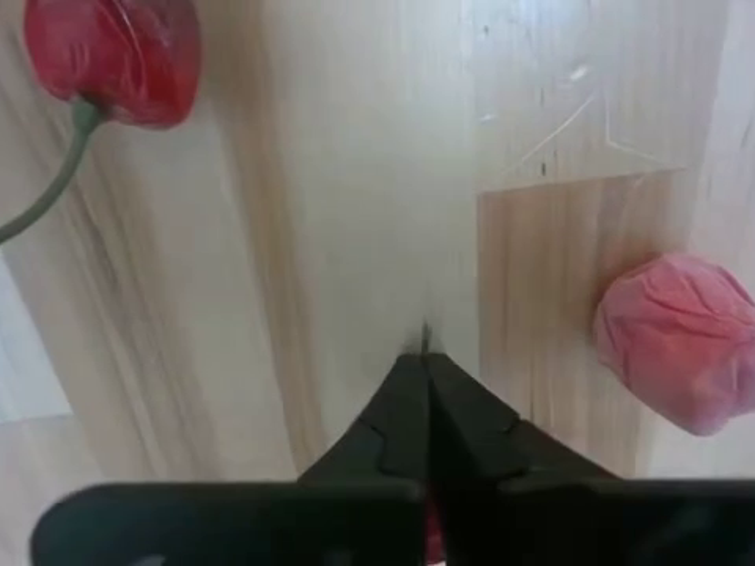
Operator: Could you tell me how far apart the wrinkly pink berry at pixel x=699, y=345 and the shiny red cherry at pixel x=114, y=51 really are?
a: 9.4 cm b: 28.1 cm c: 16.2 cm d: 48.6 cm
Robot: a
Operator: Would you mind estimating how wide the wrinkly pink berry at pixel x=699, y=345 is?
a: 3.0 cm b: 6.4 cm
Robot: a
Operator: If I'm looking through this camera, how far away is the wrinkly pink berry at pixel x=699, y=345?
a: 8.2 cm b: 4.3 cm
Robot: a
